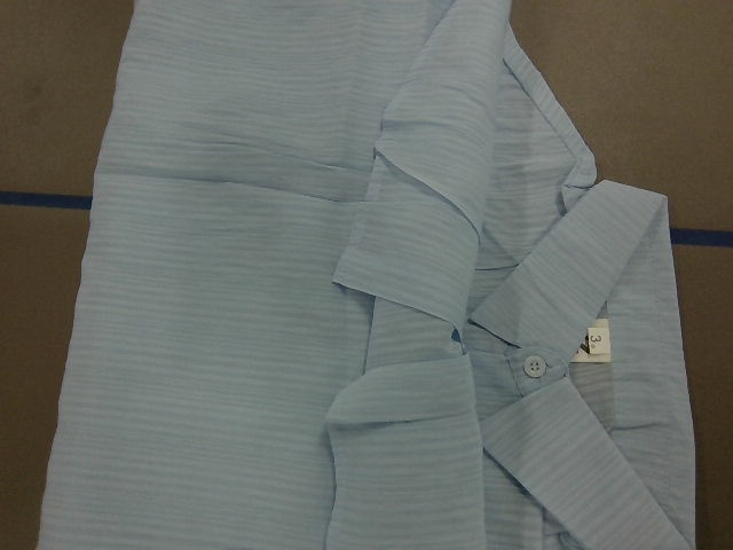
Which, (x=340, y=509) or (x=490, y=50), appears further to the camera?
(x=490, y=50)

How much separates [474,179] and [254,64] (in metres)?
0.183

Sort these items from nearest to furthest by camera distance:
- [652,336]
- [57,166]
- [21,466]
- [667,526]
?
[667,526], [652,336], [21,466], [57,166]

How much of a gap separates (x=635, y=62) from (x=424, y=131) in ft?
0.480

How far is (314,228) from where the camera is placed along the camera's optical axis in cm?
34.2

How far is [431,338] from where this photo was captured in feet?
0.996

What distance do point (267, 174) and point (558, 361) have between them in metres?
0.218

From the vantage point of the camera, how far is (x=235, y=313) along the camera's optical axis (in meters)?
0.331

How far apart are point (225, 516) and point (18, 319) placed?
0.190 metres

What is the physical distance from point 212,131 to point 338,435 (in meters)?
0.223

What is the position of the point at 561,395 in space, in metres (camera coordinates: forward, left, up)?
(0.298, -0.109, -0.069)

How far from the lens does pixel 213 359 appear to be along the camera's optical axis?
325 mm

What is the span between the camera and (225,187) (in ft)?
1.168

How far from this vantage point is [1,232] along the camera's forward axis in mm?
366

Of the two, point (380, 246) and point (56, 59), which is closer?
point (380, 246)

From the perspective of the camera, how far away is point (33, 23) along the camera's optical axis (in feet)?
1.346

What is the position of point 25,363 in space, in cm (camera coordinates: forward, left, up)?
(34.1, 22.1, -5.8)

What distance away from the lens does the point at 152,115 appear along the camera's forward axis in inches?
14.84

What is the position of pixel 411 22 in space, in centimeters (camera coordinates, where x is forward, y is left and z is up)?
(37.6, -3.1, 17.8)

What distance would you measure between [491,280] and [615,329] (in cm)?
7.5

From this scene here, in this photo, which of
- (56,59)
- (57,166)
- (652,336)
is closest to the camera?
(652,336)

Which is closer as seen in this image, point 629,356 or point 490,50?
point 629,356

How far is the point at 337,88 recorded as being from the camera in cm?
36.8
